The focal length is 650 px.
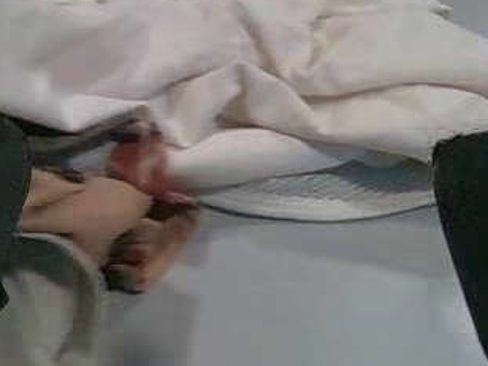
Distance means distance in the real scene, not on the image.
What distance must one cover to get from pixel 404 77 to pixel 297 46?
0.05 m

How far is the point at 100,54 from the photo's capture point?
0.743 ft

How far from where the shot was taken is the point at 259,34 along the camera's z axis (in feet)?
0.94

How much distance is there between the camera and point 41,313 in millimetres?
188

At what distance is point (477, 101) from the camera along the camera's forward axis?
260 millimetres

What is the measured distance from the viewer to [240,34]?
0.29 metres

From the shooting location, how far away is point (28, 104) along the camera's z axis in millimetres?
195

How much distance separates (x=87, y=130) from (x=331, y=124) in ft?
0.31

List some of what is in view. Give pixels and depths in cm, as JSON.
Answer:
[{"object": "patterned cloth", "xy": [95, 208], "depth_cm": 20.3}, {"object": "white garment", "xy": [190, 59], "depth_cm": 25.3}]

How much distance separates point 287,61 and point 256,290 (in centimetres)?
10.0

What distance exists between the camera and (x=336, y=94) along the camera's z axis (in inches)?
10.37

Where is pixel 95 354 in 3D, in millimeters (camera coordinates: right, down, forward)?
(-46, 52, 197)

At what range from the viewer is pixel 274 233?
25.7 cm

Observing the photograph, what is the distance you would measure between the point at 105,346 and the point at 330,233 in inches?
3.79

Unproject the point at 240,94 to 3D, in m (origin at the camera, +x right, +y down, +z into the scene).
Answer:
(-0.002, -0.035, 0.254)
